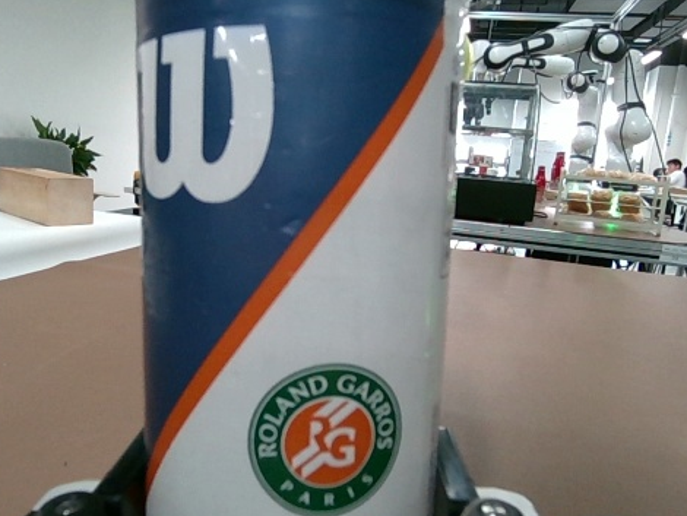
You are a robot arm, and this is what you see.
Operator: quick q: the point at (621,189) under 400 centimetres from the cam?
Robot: Yep.
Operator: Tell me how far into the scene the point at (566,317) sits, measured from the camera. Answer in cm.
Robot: About 67.1 centimetres.
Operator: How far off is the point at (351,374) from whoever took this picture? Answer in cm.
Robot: About 10.4 centimetres.
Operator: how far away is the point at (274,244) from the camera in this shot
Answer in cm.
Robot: About 9.8 centimetres.
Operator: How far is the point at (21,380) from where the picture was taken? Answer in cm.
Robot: About 38.5 centimetres.
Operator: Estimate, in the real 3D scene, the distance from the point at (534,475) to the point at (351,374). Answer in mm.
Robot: About 263 millimetres.
